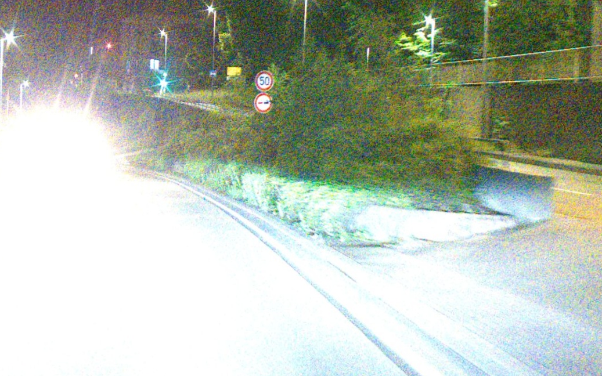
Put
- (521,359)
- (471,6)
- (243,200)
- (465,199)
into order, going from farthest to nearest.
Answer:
(471,6), (243,200), (465,199), (521,359)

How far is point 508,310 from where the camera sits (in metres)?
8.17

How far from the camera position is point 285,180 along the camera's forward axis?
20919mm

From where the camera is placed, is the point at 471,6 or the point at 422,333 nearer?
the point at 422,333

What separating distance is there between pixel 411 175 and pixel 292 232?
2703 millimetres

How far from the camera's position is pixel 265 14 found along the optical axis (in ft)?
238

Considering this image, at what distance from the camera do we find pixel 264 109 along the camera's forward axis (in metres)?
28.3

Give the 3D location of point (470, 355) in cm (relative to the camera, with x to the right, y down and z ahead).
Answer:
(126, 119, 722)

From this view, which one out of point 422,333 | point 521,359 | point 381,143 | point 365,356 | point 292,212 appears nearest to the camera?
point 521,359

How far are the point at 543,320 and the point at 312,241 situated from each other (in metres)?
7.17

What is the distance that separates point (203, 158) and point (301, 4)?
1415 inches

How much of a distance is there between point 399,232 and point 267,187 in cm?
1160

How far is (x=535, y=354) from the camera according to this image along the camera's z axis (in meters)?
6.64

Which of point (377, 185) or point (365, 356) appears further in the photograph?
point (377, 185)

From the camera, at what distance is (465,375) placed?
256 inches

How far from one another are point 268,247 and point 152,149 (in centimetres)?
5313

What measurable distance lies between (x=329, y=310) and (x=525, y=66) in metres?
34.0

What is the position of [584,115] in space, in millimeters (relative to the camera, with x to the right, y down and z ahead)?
(8223, -2047, 28257)

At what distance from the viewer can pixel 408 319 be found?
342 inches

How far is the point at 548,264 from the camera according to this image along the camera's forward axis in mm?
10263

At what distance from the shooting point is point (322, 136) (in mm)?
17953

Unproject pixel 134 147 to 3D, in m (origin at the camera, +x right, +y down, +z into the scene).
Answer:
(-13.57, -3.13, 75.65)

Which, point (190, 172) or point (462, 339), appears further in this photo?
point (190, 172)
